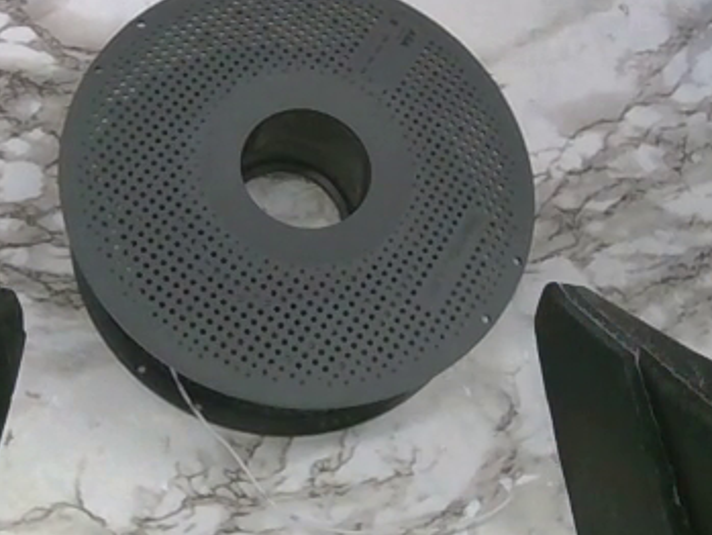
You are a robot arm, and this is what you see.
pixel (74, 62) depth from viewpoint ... 0.429 m
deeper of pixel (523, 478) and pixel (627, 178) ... pixel (627, 178)
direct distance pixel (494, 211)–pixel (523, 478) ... 0.124 m
